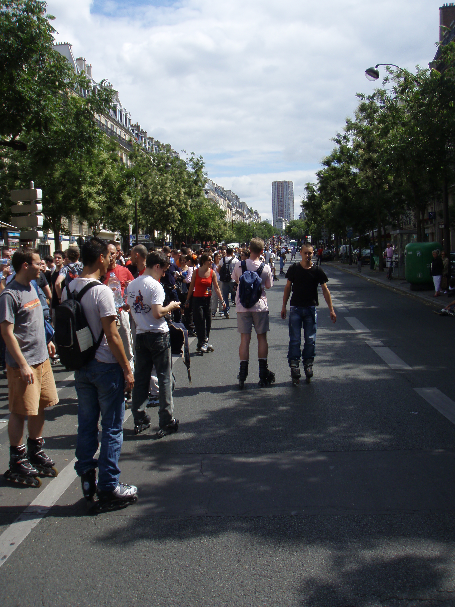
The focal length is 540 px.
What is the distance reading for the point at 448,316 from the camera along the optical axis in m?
13.4

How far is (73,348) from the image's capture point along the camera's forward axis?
3428 millimetres

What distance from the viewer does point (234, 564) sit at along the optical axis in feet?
9.54

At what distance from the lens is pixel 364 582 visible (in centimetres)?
271

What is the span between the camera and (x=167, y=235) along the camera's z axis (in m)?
59.7

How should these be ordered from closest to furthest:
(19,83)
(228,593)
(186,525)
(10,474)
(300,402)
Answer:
(228,593)
(186,525)
(10,474)
(300,402)
(19,83)

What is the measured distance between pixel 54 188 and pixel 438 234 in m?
28.6

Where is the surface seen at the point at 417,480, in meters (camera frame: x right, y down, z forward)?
(1.38, 1.29, 3.91)

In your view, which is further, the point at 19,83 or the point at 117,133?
the point at 117,133

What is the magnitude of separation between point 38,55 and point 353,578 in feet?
38.0

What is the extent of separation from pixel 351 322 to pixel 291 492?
9204 millimetres

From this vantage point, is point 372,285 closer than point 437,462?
No

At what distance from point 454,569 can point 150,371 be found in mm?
3213

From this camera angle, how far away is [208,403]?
20.2ft

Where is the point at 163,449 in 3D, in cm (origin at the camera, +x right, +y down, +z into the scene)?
(-57, 129, 476)

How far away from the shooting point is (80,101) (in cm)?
1311

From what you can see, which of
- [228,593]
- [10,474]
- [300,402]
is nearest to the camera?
[228,593]

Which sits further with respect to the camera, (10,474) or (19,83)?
(19,83)

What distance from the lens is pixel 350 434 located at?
494 cm

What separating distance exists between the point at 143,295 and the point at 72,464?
1.58m

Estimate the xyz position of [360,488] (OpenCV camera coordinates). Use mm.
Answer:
(943, 1307, 3801)

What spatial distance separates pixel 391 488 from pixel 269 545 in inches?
45.4

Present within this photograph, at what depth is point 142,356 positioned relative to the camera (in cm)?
516
